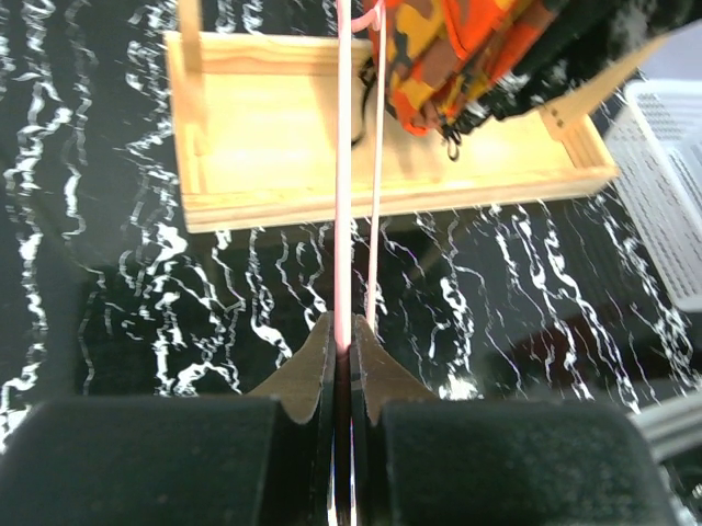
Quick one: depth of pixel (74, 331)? 38.5 centimetres
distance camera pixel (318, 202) 46.8 centimetres
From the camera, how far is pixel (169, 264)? 43.2 centimetres
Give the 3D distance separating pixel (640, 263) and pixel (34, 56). 82.1 centimetres
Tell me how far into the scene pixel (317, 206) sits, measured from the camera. 47.5 centimetres
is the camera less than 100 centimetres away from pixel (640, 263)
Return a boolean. True
